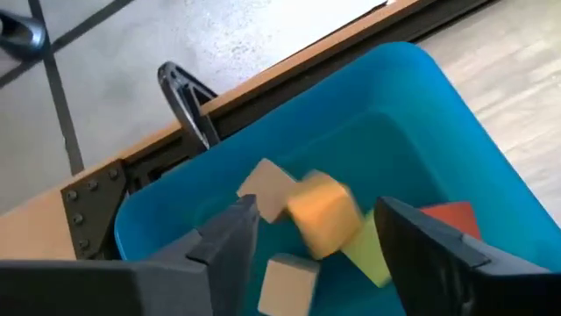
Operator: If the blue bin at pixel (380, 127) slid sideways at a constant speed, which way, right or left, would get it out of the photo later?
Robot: left
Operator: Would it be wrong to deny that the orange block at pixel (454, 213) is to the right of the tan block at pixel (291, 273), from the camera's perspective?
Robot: yes
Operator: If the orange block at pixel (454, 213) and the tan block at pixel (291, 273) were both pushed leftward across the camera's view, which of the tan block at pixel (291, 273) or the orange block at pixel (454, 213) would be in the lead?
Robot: the tan block
